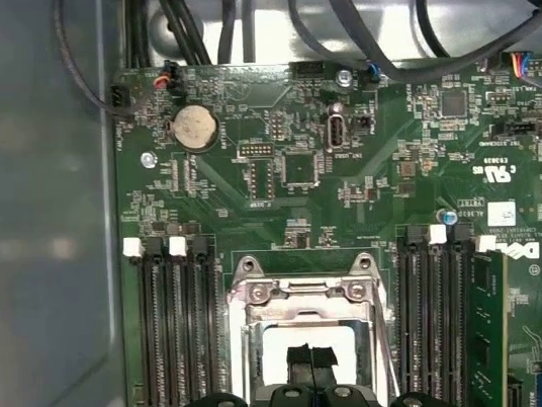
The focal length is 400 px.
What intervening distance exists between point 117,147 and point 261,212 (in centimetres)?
7.7

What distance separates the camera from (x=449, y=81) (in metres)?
0.189

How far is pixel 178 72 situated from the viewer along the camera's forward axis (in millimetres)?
183

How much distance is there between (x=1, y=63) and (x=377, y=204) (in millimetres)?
156

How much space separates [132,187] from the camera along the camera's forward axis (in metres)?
0.198

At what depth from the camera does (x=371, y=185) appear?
19.2 centimetres

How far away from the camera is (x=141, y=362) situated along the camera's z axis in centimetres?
19.8

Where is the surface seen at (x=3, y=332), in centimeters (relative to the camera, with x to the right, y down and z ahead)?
(-8.2, 3.9, 12.4)

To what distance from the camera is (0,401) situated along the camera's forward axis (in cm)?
12.2

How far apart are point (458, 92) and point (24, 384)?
0.695 feet

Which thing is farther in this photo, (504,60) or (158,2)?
(158,2)

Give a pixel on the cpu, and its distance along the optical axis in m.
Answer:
[269,351], 0.188 m

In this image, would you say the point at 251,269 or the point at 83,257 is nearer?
the point at 83,257

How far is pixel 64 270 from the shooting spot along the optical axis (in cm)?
15.7

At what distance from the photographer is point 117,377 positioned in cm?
19.6

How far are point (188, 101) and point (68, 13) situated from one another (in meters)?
0.059

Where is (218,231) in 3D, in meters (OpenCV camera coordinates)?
(-0.025, 0.014, 0.196)

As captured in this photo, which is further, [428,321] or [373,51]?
[428,321]
